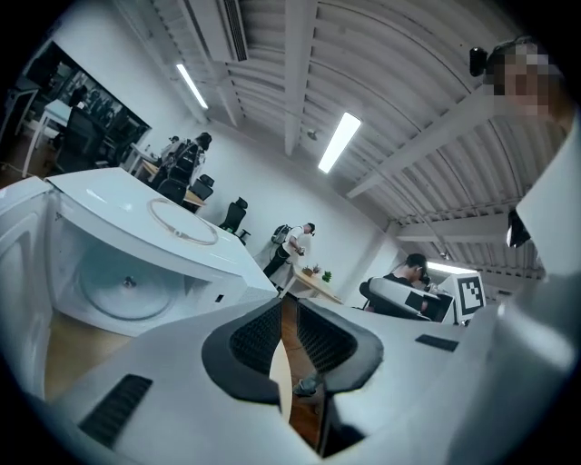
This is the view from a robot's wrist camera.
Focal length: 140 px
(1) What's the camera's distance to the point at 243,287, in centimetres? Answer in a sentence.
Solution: The point at 243,287 lies at roughly 24.3 centimetres from the camera.
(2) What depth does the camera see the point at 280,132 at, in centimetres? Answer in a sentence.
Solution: The point at 280,132 has a depth from the camera of 277.7 centimetres.
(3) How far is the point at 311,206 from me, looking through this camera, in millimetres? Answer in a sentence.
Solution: The point at 311,206 lies at roughly 2978 millimetres from the camera.
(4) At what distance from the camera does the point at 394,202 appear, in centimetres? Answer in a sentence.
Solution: The point at 394,202 has a depth from the camera of 248.0 centimetres.
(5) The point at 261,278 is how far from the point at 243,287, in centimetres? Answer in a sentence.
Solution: A string stretched from the point at 243,287 to the point at 261,278 would measure 8.0 centimetres.
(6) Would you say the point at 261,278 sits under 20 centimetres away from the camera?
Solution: no
